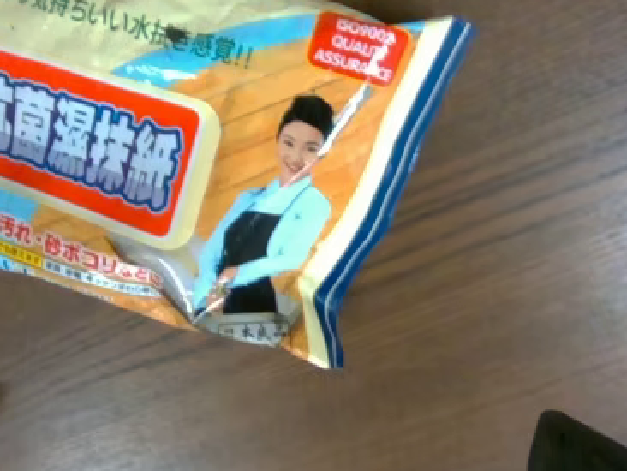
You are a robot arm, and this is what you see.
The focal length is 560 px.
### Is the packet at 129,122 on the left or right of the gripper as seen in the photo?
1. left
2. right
1

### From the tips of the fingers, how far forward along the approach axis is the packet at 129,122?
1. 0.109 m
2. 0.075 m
1

